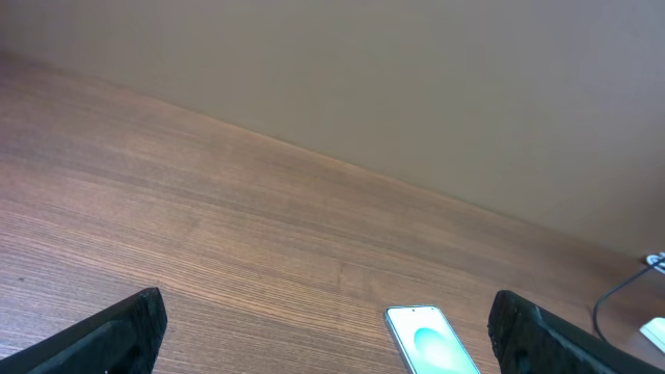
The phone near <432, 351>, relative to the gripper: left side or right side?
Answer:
right
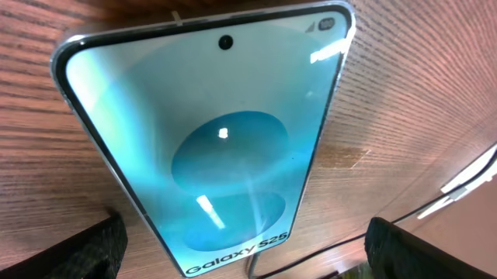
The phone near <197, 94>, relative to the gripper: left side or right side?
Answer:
left
